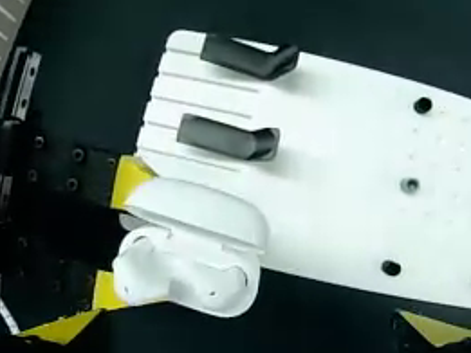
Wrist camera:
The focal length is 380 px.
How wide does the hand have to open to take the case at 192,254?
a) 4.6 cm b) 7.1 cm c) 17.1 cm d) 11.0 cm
a
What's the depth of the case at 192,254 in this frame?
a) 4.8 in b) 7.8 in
a
